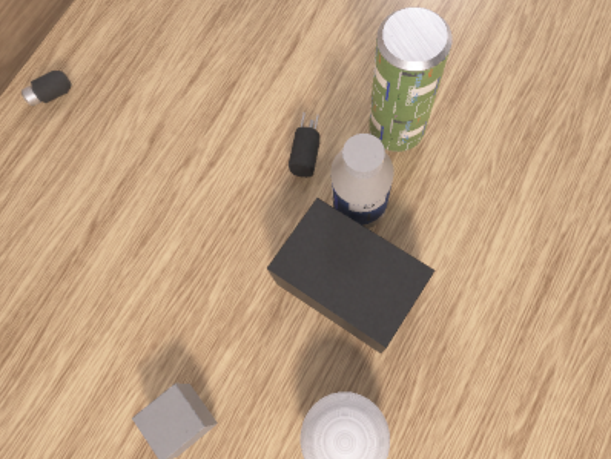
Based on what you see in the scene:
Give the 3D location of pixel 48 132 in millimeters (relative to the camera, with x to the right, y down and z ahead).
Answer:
(-252, -94, 516)

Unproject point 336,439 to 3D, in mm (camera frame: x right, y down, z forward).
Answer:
(22, 144, 348)

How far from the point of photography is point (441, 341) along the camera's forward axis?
0.426m

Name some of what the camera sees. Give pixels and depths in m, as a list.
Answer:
- ball (344, 438): 0.348 m
- bottle (363, 180): 0.377 m
- block (174, 421): 0.385 m
- can (407, 75): 0.364 m
- box (349, 274): 0.387 m
- plug (304, 149): 0.456 m

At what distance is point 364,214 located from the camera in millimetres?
421

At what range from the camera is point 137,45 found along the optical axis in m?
0.539

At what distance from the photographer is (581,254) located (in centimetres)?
44.0

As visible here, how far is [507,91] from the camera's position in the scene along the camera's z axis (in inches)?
19.37

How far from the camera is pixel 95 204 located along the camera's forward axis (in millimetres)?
488

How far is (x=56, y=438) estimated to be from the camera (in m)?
0.427

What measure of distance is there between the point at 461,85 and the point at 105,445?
0.453 meters

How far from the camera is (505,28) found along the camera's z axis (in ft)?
1.684

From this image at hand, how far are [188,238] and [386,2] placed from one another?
31.3cm
